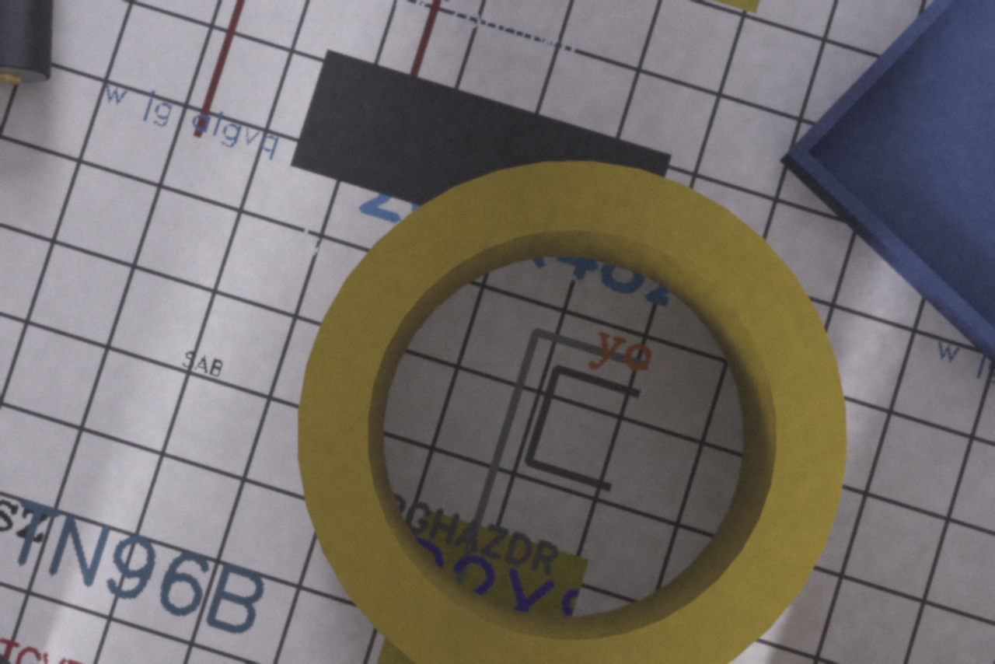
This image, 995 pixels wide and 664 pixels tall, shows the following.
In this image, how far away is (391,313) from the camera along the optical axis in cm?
34.7

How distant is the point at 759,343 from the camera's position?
13.64 inches

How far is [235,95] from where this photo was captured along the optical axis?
1.306 ft

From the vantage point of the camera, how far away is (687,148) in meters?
0.397

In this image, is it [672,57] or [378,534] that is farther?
[672,57]

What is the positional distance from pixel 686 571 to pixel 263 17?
0.484 ft

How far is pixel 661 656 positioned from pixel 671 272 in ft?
0.249

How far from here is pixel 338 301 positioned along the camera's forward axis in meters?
0.347

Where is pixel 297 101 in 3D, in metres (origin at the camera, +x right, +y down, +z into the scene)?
(-0.043, -0.049, 0.398)

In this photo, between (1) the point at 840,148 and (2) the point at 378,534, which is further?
(1) the point at 840,148

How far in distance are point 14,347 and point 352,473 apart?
9.3 cm

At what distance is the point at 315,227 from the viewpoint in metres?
0.396

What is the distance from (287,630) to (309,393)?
2.70 inches

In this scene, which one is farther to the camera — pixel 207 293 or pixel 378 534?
pixel 207 293

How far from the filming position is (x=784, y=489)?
34.5cm

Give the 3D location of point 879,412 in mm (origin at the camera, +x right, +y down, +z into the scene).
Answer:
(81, 17, 394)

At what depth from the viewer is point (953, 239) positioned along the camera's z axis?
39.3 centimetres

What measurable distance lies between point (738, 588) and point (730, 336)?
5.4 centimetres

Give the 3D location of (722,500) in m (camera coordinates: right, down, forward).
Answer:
(0.047, 0.035, 0.392)

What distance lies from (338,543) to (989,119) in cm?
16.6

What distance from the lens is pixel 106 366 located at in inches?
15.53
